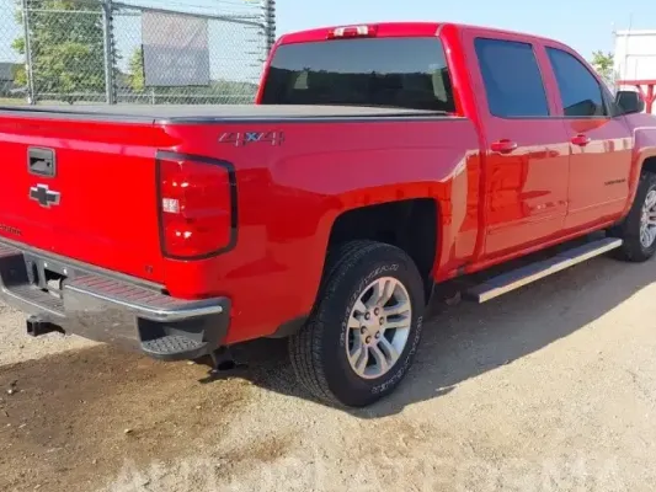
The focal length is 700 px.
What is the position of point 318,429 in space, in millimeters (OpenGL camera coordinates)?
(-46, -894, -3440)

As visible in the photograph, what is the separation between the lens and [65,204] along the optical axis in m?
3.20

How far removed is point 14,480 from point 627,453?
106 inches

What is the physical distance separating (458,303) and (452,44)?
6.67 ft

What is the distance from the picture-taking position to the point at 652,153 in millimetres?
6304

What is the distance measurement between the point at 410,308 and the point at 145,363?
5.31ft

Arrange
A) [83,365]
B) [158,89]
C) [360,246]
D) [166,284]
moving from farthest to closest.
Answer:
[158,89]
[83,365]
[360,246]
[166,284]

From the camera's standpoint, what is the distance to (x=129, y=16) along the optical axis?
26.3ft

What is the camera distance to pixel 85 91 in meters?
8.63

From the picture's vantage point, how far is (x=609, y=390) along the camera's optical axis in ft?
12.6

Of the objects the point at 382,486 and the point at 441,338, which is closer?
the point at 382,486

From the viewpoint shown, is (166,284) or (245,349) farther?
(245,349)

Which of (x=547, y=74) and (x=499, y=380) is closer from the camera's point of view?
(x=499, y=380)

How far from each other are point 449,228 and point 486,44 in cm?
131

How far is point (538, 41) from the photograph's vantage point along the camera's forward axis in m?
4.90

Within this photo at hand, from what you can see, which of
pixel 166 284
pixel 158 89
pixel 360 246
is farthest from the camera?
pixel 158 89

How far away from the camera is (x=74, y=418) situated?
355 centimetres

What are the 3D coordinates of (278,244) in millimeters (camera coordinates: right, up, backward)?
(-207, 9, -2992)

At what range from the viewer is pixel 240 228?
2826 millimetres

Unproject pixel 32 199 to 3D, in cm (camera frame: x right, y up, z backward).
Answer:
(-139, 22, -340)

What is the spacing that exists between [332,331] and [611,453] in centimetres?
140

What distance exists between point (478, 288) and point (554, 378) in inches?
28.1

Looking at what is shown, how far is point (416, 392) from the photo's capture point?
151 inches
